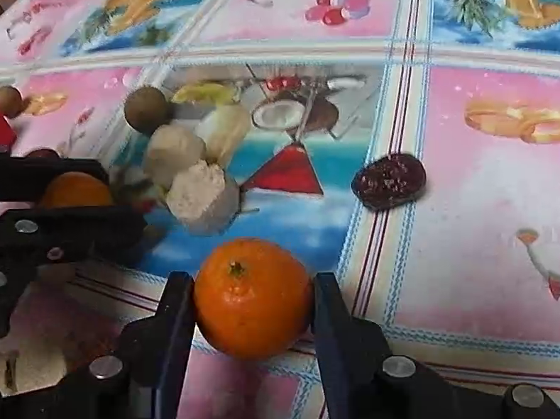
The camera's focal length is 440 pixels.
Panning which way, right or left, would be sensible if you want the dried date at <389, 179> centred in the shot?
right
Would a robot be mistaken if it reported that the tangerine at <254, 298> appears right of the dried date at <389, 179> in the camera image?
yes
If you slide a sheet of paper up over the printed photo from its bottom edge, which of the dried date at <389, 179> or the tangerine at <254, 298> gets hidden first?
the tangerine
